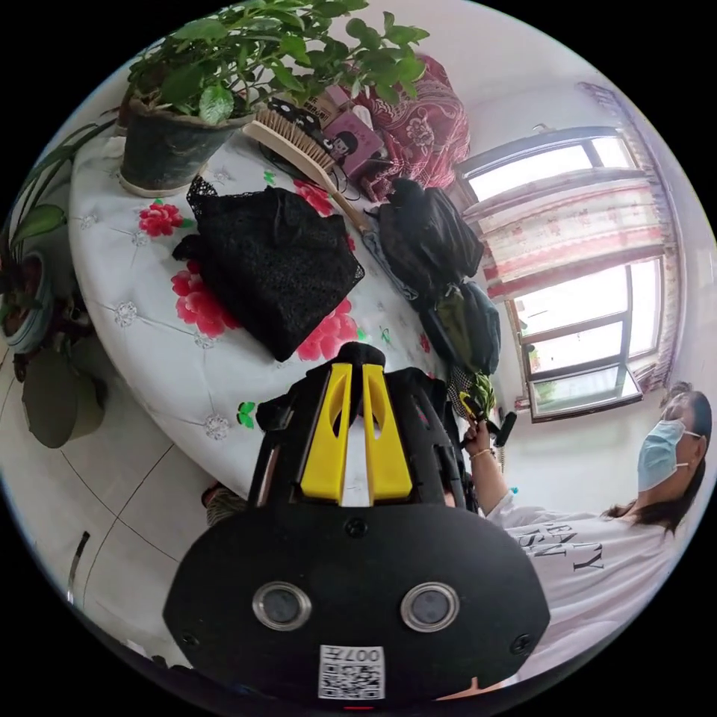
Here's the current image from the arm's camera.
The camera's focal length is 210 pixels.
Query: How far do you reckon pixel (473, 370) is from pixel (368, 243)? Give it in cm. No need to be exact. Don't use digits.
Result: Sixty-six centimetres.
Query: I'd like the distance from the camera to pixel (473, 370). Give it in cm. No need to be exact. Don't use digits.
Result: Eighty-three centimetres.
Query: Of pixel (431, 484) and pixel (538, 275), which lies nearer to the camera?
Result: Pixel (431, 484).
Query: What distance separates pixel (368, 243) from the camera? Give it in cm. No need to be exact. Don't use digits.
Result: Sixty-one centimetres.
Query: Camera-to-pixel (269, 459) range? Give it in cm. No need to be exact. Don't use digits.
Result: Seven centimetres.
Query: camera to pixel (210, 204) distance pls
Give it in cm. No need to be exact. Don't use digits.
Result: Twenty-two centimetres.
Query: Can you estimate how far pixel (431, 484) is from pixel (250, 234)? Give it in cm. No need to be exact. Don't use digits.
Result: Thirty-five centimetres.
